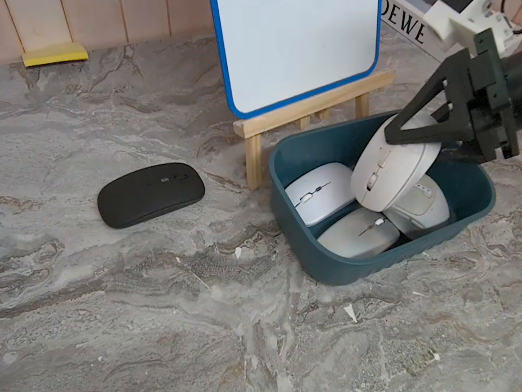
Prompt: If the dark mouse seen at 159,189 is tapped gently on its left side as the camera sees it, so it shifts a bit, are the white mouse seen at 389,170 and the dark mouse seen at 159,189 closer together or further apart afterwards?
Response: Closer together

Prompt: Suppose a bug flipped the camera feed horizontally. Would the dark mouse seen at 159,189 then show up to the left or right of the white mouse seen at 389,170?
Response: Right

